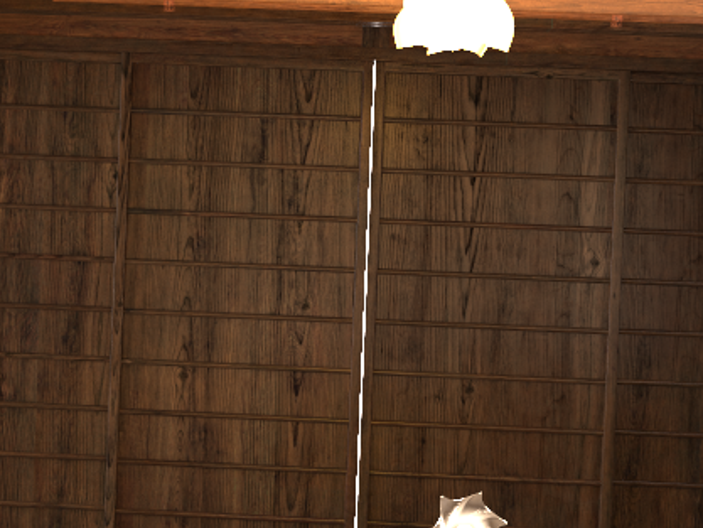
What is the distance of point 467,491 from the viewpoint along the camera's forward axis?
5.75 metres

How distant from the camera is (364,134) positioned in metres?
5.67

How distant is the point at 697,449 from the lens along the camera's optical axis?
580cm

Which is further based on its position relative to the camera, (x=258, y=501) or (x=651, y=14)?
(x=258, y=501)

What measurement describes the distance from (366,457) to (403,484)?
18 centimetres

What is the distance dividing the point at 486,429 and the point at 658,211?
106cm

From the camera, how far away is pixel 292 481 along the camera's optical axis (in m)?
5.74

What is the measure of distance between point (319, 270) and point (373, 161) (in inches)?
18.3

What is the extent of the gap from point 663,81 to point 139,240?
2.08m

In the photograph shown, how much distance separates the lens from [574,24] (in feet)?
14.8

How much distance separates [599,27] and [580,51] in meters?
1.18

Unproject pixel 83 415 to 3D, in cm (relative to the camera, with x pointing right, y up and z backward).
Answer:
(-104, -59, -576)

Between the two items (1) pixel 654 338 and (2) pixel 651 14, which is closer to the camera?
(2) pixel 651 14

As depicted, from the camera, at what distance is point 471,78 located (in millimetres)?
5693

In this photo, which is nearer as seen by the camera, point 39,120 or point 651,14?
point 651,14

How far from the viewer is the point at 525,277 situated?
5704mm

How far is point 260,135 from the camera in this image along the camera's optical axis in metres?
5.69

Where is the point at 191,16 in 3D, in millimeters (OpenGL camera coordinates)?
(-486, 752, -4498)

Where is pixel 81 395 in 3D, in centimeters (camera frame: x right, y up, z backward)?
(-105, -51, -575)

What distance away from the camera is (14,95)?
5.71 meters

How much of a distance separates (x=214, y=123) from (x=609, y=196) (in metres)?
1.52
